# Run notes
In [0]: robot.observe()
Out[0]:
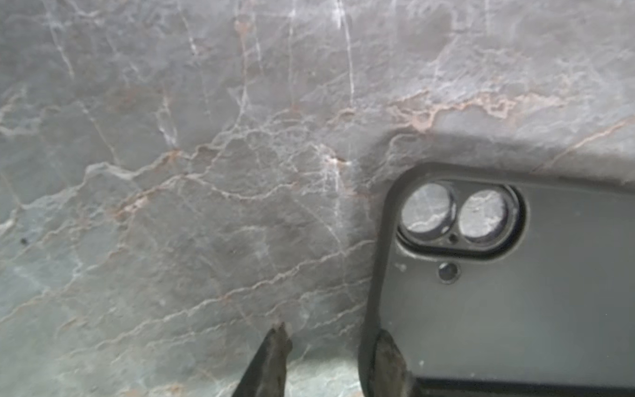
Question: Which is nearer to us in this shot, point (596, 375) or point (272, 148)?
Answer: That's point (272, 148).

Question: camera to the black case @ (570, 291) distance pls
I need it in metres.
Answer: Depth: 0.100 m.

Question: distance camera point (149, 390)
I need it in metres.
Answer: The depth is 0.105 m.

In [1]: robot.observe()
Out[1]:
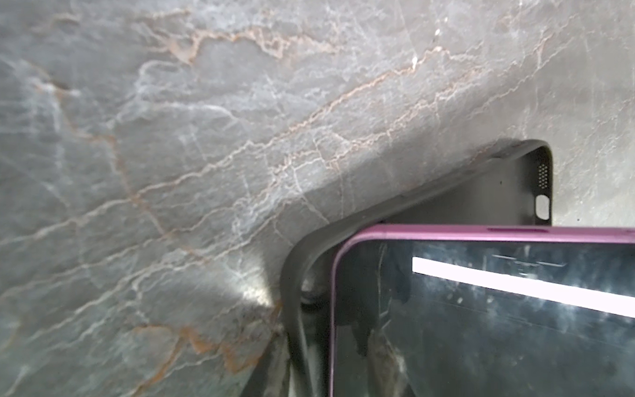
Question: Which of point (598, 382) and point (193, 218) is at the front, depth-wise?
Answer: Going with point (193, 218).

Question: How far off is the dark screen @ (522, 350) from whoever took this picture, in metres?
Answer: Roughly 0.100 m from the viewpoint.

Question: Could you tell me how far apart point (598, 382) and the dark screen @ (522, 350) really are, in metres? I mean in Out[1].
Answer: That's roughly 0.029 m.

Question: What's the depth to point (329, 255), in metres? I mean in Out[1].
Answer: The camera is 0.096 m from point (329, 255).

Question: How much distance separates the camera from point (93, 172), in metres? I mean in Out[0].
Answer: I'd estimate 0.087 m.

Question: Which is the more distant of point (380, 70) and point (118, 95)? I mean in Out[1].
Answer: The farther one is point (380, 70).

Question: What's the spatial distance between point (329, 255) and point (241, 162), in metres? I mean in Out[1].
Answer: Close to 0.036 m.

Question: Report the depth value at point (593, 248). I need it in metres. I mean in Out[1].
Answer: Roughly 0.092 m from the viewpoint.

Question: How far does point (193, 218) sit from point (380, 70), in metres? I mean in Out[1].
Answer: Best guess: 0.073 m.

